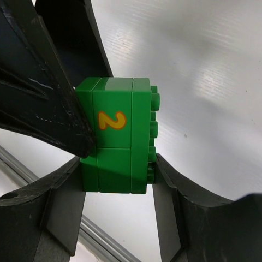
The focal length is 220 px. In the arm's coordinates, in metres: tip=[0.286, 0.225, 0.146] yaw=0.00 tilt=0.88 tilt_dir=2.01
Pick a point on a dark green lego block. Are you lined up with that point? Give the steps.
Dark green lego block: pixel (112, 146)
Where the gripper would land if lowered vertically: (119, 157)
Error right in the image ~ 0.013 m (as if seen from straight overhead; perspective puts the point's pixel left of the landing spot)
Error up in the image ~ 0.013 m
Image right, in the arm's axes = (cos(yaw), sin(yaw)) = (cos(0.00), sin(0.00)) = (1.000, 0.000)
Image up, in the arm's axes = (-sin(yaw), cos(yaw)) = (0.000, 1.000)
Move = error right * image right + error up * image up = 0.013 * (1.000, 0.000) + 0.013 * (0.000, 1.000) = (0.013, 0.013) m
Goal = tip + move = (0.286, 0.225) + (0.013, 0.013) = (0.299, 0.238) m
Length of the move = sqrt(0.013**2 + 0.013**2) = 0.018 m
Lined up (within 0.02 m)? 0.018 < 0.02, so yes
